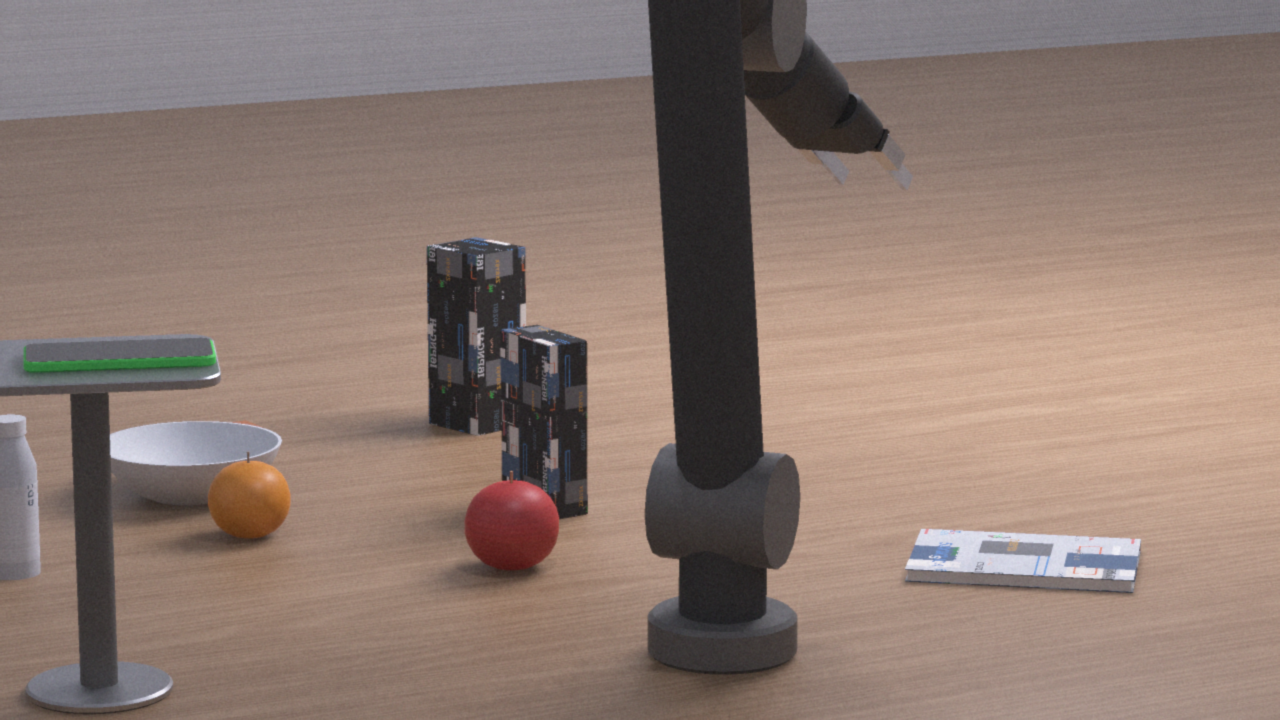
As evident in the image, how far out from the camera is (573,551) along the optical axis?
317.8cm

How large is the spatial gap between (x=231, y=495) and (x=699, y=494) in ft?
1.815

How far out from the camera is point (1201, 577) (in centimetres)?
309.7

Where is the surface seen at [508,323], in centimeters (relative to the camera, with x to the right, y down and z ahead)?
(-13.2, -3.7, 360.0)

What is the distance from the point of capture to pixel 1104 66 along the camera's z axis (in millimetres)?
6210

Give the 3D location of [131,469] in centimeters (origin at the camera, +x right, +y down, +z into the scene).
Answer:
(-46.7, 10.1, 329.3)

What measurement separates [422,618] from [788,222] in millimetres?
1857

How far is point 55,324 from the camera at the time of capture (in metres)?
4.120

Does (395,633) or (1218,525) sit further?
(1218,525)

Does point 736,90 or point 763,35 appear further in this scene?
point 763,35

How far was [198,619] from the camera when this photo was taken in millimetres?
2975

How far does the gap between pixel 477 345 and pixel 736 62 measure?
93.0cm

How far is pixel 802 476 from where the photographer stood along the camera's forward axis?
3.438 meters

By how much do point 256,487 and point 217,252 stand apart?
1396 millimetres

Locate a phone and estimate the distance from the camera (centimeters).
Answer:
(118, 355), 270.1 centimeters

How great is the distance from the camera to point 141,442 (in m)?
3.417

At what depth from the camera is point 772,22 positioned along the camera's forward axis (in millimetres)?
2934

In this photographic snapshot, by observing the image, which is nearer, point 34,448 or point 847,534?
point 847,534
